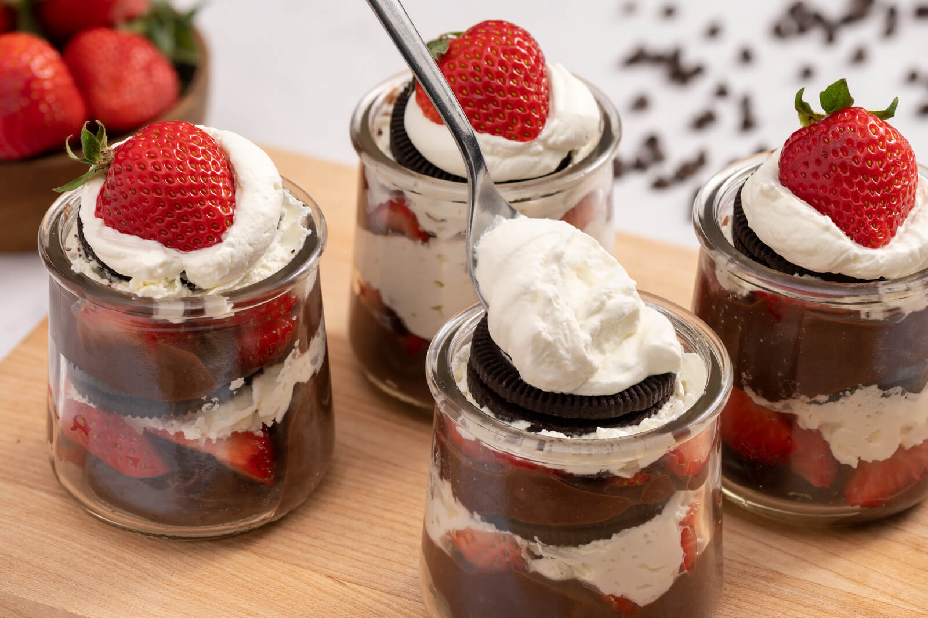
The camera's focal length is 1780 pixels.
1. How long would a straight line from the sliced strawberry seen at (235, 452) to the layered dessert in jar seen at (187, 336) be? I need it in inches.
1.4 inches.
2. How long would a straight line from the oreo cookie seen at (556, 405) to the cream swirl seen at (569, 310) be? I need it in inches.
0.8 inches.
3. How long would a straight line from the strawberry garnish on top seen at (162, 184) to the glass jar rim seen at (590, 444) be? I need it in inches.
4.5 inches.
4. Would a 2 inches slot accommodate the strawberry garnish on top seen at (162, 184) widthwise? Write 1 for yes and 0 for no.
1
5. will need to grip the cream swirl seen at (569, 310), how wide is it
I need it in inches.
1.2 inches.
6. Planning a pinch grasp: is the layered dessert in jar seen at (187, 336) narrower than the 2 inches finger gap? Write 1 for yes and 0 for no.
0
